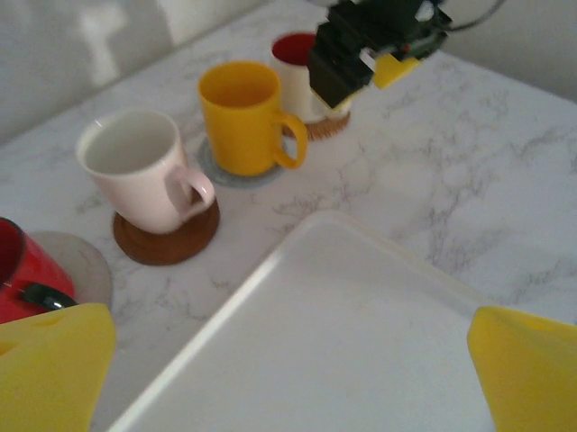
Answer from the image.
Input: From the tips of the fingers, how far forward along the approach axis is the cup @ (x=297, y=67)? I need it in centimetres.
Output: 34.4
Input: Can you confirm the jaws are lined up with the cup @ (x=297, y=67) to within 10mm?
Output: no
